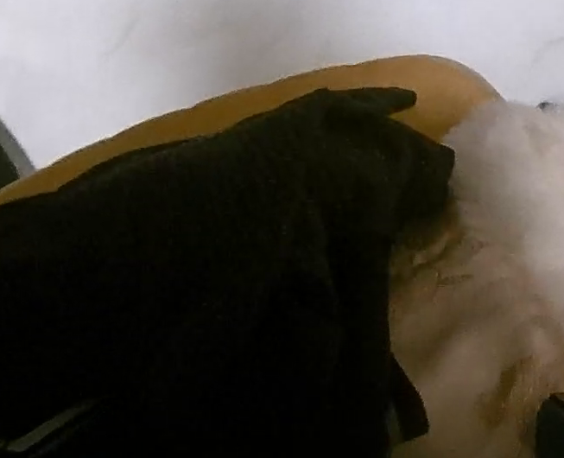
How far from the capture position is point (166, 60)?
1.360m

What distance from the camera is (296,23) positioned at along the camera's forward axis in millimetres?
1304

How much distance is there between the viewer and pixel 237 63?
136.6 cm

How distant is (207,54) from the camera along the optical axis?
135.5 cm

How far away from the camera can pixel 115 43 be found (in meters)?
1.329

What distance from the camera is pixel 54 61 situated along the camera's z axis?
1.350 meters

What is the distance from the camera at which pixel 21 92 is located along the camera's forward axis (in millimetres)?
1401

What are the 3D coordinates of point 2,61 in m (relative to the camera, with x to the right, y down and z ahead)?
(-0.632, -0.377, 1.345)

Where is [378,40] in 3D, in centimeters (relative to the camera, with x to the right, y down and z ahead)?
(19.9, -39.7, 132.4)

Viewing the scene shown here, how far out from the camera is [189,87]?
1406 millimetres

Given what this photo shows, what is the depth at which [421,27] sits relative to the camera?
1.303m

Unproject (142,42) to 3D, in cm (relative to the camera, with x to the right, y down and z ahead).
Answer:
(-29.9, -39.4, 132.9)
